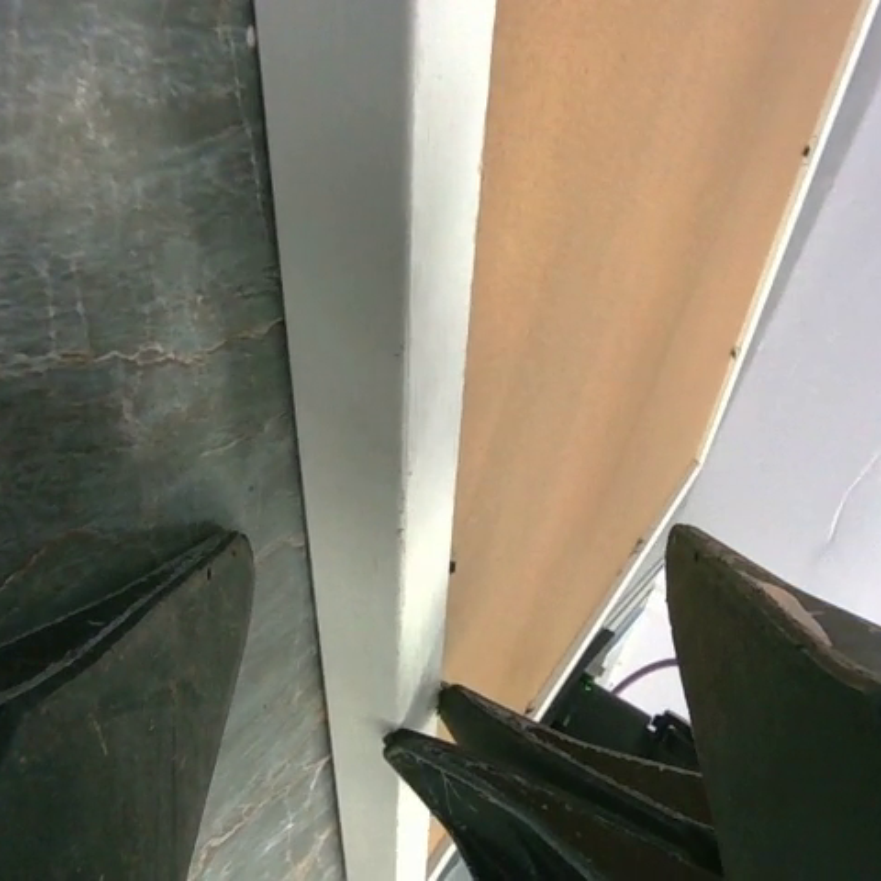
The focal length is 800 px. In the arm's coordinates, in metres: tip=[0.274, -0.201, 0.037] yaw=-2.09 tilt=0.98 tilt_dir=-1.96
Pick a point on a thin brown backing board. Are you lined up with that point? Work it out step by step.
Thin brown backing board: at (657, 100)
Where the gripper would land if lowered vertically: (418, 524)
Error right in the picture ≈ 0.146 m
Error up in the picture ≈ 0.028 m
Picture right, in the arm's axes = (cos(yaw), sin(yaw)) = (cos(-2.09), sin(-2.09)) = (-0.496, -0.868)
Picture up, in the arm's axes = (-sin(yaw), cos(yaw)) = (0.868, -0.496)
Move = error right × picture right + error up × picture up = 0.146 × (-0.496, -0.868) + 0.028 × (0.868, -0.496) = (-0.048, -0.141) m
New position = tip + move = (0.274, -0.201) + (-0.048, -0.141) = (0.226, -0.342) m
Distance to move = √((-0.048)² + (-0.141)²) = 0.149 m
Lined up (within 0.02 m)? 0.149 ≥ 0.02, so no
